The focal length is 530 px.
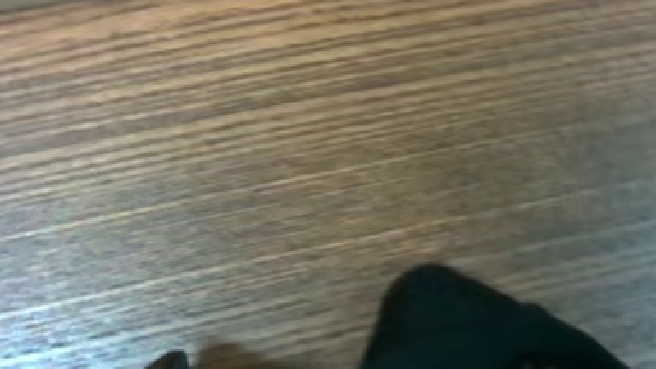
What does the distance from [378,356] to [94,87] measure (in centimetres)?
8.3

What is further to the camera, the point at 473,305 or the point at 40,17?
the point at 40,17

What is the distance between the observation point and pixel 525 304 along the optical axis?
10.5 centimetres

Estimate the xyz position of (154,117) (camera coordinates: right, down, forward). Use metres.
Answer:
(-0.037, -0.014, 0.117)

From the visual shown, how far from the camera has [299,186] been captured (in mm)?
112

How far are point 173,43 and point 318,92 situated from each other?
0.035m

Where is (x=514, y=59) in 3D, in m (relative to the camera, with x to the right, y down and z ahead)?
(0.042, -0.028, 0.119)

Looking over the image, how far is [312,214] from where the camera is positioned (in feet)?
0.364

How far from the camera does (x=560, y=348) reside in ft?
0.331

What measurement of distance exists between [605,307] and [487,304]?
25 millimetres

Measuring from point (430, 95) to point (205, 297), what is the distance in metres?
0.064

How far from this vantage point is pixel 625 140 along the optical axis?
11.4 centimetres

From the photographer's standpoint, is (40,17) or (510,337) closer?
(510,337)

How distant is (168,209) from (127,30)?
0.043 meters

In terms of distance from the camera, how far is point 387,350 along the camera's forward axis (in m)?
0.102

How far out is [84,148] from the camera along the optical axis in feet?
0.379

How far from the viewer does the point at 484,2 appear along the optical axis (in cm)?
12.2

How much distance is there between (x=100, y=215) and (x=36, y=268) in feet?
0.052

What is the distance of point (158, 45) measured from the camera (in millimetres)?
121

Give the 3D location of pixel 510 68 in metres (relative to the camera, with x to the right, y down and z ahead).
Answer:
(0.041, -0.026, 0.118)
